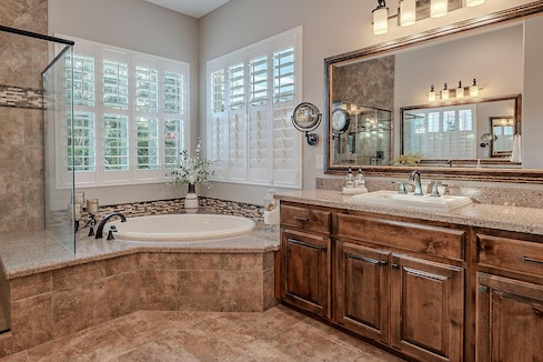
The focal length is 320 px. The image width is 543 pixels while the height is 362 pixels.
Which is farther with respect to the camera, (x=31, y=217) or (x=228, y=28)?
(x=228, y=28)

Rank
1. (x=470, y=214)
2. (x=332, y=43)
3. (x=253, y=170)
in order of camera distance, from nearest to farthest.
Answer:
1. (x=470, y=214)
2. (x=332, y=43)
3. (x=253, y=170)

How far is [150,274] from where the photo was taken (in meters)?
2.57

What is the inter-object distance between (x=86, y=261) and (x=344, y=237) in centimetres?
184

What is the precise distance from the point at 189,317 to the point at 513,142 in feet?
8.16

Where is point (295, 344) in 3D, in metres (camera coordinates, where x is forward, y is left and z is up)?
(2.19, -0.15, -1.07)

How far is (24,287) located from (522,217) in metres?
2.89

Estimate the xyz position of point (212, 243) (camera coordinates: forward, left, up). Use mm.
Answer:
(2638, 489, -507)

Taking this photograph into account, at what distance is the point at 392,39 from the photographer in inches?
98.9

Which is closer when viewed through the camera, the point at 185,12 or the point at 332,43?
the point at 332,43

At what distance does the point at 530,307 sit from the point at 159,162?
3.53m

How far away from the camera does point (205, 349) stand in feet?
6.87

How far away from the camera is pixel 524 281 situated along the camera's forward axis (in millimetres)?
1566

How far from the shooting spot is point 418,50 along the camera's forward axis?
2.40 m

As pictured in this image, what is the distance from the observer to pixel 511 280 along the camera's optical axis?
1.60 m

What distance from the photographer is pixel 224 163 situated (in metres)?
3.96

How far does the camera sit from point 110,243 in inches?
103

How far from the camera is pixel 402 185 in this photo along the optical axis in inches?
91.4

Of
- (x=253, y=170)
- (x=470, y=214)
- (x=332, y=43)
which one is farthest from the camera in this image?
(x=253, y=170)

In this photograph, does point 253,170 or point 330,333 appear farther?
point 253,170

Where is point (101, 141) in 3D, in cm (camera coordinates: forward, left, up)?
(339, 186, 43)

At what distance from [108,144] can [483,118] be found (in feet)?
11.2

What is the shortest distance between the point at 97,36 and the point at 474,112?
3558 mm
